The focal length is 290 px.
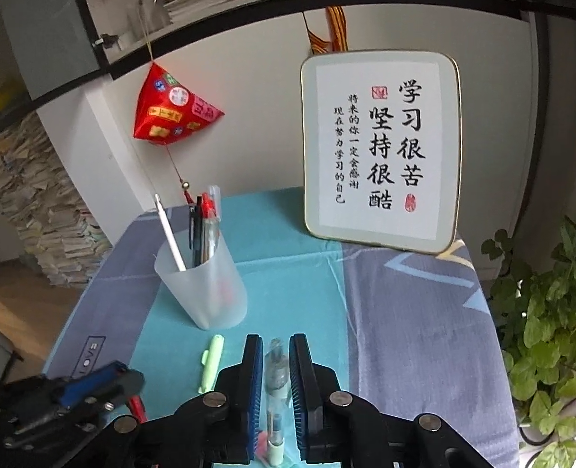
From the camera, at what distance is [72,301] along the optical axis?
1.248m

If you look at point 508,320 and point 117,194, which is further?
point 117,194

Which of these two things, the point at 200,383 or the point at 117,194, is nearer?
the point at 200,383

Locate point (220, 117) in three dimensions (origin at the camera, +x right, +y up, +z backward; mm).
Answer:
(-155, 277, -639)

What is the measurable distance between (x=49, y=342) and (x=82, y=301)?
3.859 feet

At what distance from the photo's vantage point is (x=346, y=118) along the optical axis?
1.073ft

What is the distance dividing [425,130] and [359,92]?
88 mm

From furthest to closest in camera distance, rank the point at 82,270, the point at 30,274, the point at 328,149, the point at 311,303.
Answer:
the point at 30,274, the point at 82,270, the point at 328,149, the point at 311,303

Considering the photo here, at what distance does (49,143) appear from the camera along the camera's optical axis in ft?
2.403

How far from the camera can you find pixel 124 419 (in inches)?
2.29

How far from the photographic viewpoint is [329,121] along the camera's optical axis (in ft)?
1.107

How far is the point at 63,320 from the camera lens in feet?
3.742

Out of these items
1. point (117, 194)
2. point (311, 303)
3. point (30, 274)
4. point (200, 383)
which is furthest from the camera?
point (30, 274)

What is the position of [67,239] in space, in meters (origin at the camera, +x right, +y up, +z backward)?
(-1.012, 0.003, -1.073)

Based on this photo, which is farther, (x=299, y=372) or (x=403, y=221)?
(x=403, y=221)

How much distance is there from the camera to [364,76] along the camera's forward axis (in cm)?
30.2

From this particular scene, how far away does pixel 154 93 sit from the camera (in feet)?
1.693

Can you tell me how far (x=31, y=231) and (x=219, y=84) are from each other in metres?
1.306

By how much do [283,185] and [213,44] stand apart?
39.1 cm

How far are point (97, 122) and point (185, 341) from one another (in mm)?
634

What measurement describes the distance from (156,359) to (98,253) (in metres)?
1.048

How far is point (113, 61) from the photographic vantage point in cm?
56.5

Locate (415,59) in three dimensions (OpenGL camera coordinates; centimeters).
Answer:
(14.5, 20.3, -26.9)
